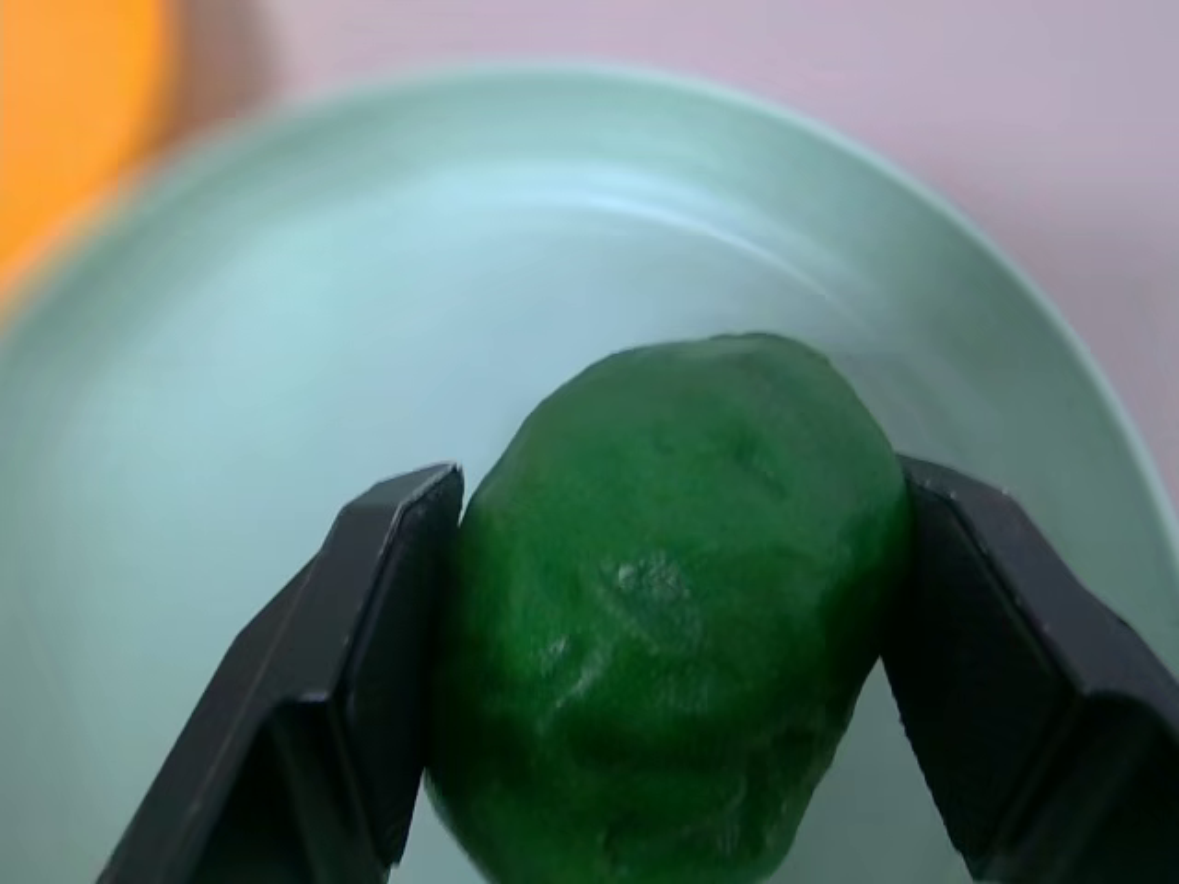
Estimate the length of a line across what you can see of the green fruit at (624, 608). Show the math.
True size ≈ 4.7 cm
Edge pixels: (449, 600), (885, 620)
Size in the image = √((885 − 449)² + (620 − 600)²) = 436 px
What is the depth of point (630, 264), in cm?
13.8
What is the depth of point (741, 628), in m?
0.066
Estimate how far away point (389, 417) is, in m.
0.128
